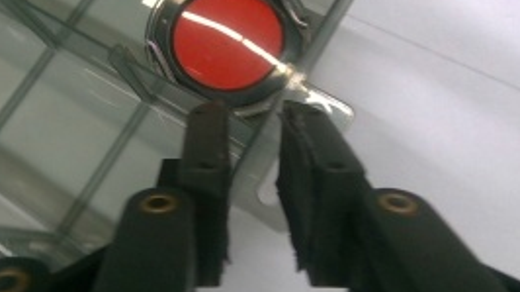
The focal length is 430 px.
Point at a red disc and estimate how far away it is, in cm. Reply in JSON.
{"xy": [227, 38], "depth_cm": 15.5}
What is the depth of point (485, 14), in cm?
16.1
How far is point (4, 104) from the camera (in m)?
0.170
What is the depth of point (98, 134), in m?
0.162
